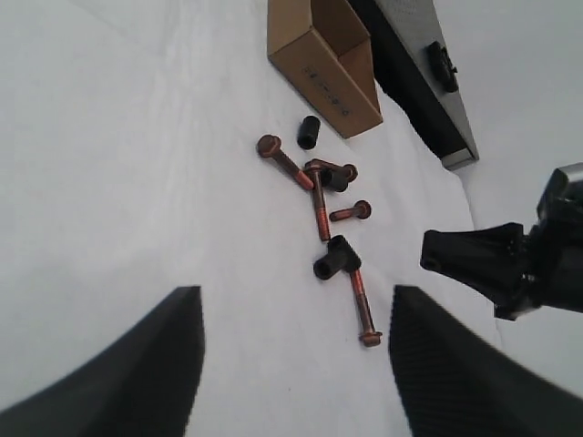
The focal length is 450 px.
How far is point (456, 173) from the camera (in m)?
0.992
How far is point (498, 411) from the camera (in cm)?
6.5
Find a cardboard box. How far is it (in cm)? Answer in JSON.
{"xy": [319, 41], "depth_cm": 40.8}
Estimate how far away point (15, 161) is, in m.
0.195
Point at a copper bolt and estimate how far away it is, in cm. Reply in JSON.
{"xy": [369, 337], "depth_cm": 39.0}
